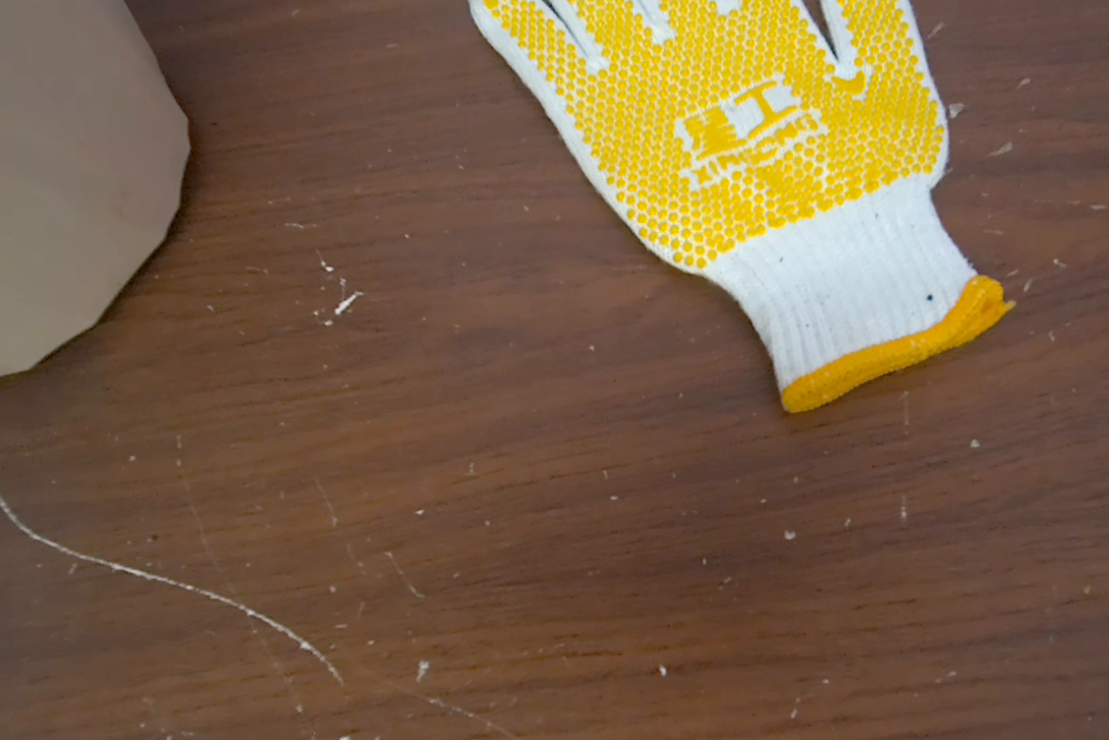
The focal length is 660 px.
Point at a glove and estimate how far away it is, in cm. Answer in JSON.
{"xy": [757, 142], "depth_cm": 22.7}
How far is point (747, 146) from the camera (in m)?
0.227
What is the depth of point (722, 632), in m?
0.189
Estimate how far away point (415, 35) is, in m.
0.255
